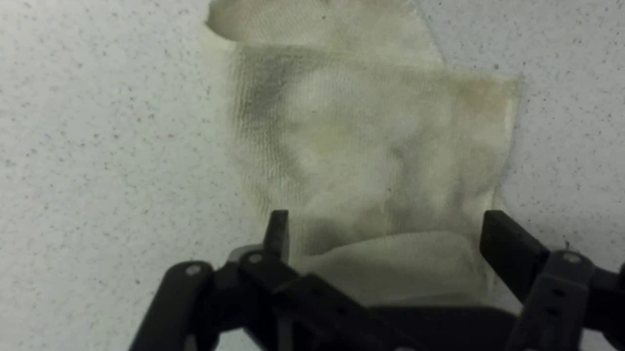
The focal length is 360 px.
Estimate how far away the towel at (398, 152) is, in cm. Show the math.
Actual size ≈ 15.3 cm
Edge pixels: (226, 152), (509, 152)
Size in the image = 509 − 226 = 283 px
Distance = focal length × actual size ÷ size in the image = 360 × 15.3 ÷ 283 = 19.5 cm
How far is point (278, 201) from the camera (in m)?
0.19
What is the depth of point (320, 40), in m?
0.18
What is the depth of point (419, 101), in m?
0.19
